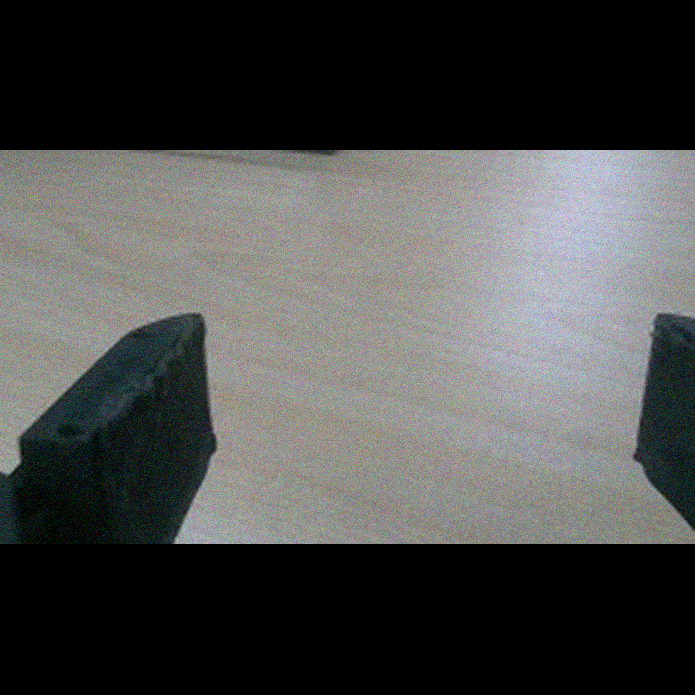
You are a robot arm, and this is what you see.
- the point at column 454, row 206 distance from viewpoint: 28 cm
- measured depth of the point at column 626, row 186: 28 cm
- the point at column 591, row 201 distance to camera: 27 cm
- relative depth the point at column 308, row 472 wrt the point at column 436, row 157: -15 cm
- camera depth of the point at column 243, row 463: 17 cm
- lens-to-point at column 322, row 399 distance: 19 cm
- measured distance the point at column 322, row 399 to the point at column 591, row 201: 16 cm
